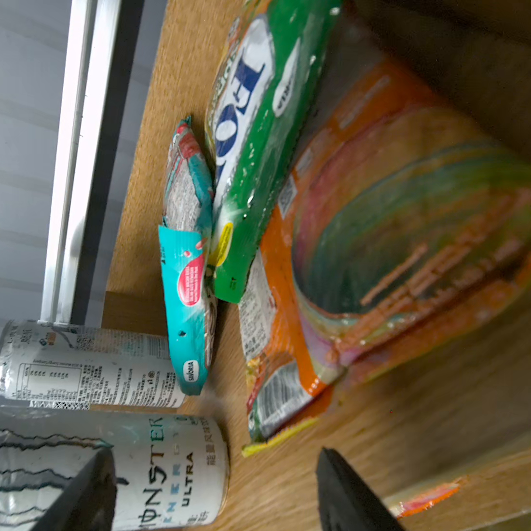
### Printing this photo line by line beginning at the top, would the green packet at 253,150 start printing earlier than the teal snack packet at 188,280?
yes

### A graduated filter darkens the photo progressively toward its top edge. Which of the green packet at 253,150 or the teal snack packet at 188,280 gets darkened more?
the green packet

